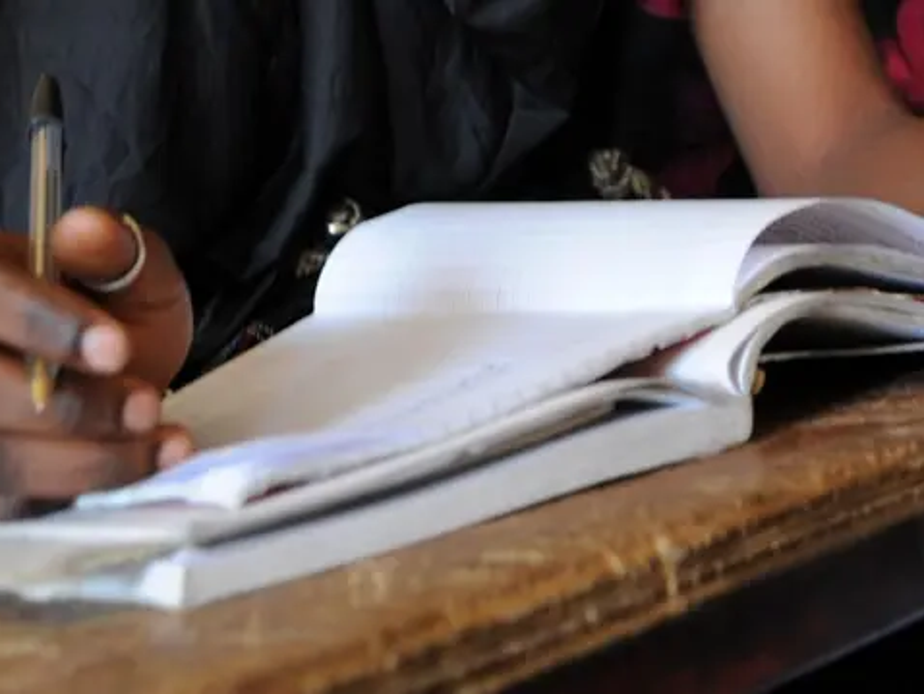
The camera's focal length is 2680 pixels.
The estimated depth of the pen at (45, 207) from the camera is 104.5 cm.
